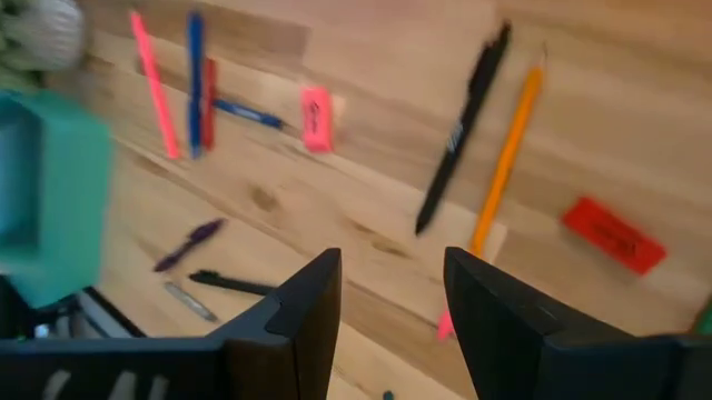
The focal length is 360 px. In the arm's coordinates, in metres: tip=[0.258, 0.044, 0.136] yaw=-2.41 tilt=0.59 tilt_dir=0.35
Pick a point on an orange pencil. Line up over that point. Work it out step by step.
Orange pencil: at (535, 79)
Spot straight below the gripper: (498, 200)
Error right in the image ~ 0.017 m
Error up in the image ~ 0.074 m
Image right, in the arm's axes = (cos(yaw), sin(yaw)) = (cos(-2.41), sin(-2.41)) = (-0.744, -0.668)
Image up, in the arm's axes = (-sin(yaw), cos(yaw)) = (0.668, -0.744)
Move = error right * image right + error up * image up = 0.017 * (-0.744, -0.668) + 0.074 * (0.668, -0.744) = (0.037, -0.066) m
Target = tip + move = (0.258, 0.044) + (0.037, -0.066) = (0.295, -0.022) m
Distance to move = sqrt(0.037**2 + (-0.066)**2) = 0.076 m
Lined up to begin with (within 0.02 m)? 0.076 >= 0.02, so no
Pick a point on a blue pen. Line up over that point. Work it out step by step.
Blue pen: at (196, 26)
Spot straight below the gripper: (498, 200)
Error right in the image ~ -0.280 m
Error up in the image ~ 0.148 m
Image right, in the arm's axes = (cos(yaw), sin(yaw)) = (cos(-2.41), sin(-2.41)) = (-0.744, -0.668)
Image up, in the arm's axes = (-sin(yaw), cos(yaw)) = (0.668, -0.744)
Move = error right * image right + error up * image up = -0.280 * (-0.744, -0.668) + 0.148 * (0.668, -0.744) = (0.307, 0.077) m
Target = tip + move = (0.258, 0.044) + (0.307, 0.077) = (0.565, 0.121) m
Distance to move = sqrt(0.307**2 + 0.077**2) = 0.317 m
Lined up to begin with (within 0.02 m)? 0.317 >= 0.02, so no
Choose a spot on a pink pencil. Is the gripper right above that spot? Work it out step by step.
Pink pencil: at (137, 21)
Spot straight below the gripper: (498, 200)
Error right in the image ~ -0.378 m
Error up in the image ~ 0.169 m
Image right, in the arm's axes = (cos(yaw), sin(yaw)) = (cos(-2.41), sin(-2.41)) = (-0.744, -0.668)
Image up, in the arm's axes = (-sin(yaw), cos(yaw)) = (0.668, -0.744)
Move = error right * image right + error up * image up = -0.378 * (-0.744, -0.668) + 0.169 * (0.668, -0.744) = (0.394, 0.127) m
Target = tip + move = (0.258, 0.044) + (0.394, 0.127) = (0.652, 0.171) m
Distance to move = sqrt(0.394**2 + 0.127**2) = 0.414 m
Lined up (within 0.02 m)? 0.414 >= 0.02, so no
